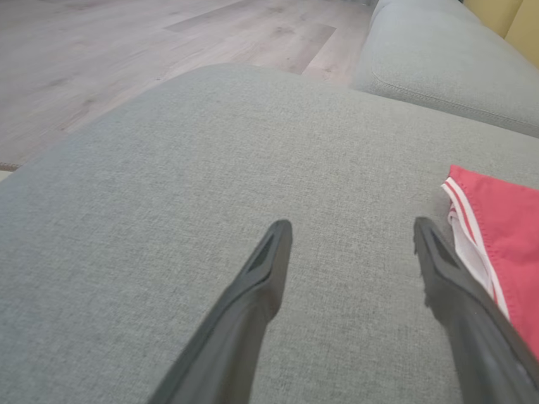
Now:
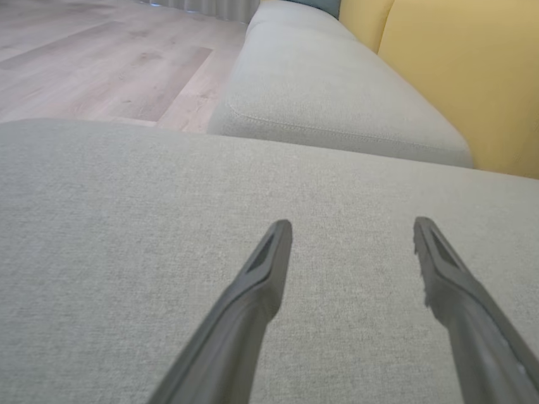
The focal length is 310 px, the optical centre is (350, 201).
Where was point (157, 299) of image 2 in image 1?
[363, 192]
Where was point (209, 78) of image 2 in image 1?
[332, 54]
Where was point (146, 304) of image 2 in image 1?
[356, 193]
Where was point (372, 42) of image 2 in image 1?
[499, 27]
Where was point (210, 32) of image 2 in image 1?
[334, 12]
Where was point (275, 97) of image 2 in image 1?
[414, 68]
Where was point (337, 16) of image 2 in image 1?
[462, 0]
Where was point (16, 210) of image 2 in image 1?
[256, 119]
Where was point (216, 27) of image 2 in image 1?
[340, 7]
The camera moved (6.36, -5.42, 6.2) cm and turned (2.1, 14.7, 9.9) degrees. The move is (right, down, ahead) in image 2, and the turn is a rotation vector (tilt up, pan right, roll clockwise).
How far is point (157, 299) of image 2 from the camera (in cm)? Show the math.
Same point in image 1: (363, 192)
Lens distortion: small
Corrected for the turn = (363, 192) rotated by (-2.1, -14.7, -9.9) degrees = (282, 208)
Parallax in x = 282 - 157 = 125 px
Pixels from centre = 282 - 350 = -68 px
Depth = (focal length * move right - pixels from centre * move ahead) / parallax = (310 * 6.36 - (-68) * 6.2) / 125 = (1971.6 - (-421.6)) / 125 = 2393.2 / 125 = 19.1 cm
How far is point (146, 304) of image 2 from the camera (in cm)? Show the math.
Same point in image 1: (356, 193)
Lens distortion: small
Corrected for the turn = (356, 193) rotated by (-2.1, -14.7, -9.9) degrees = (275, 210)
Parallax in x = 275 - 146 = 129 px
Pixels from centre = 275 - 350 = -75 px
Depth = (focal length * move right - pixels from centre * move ahead) / parallax = (310 * 6.36 - (-75) * 6.2) / 129 = (1971.6 - (-465)) / 129 = 2436.6 / 129 = 18.9 cm
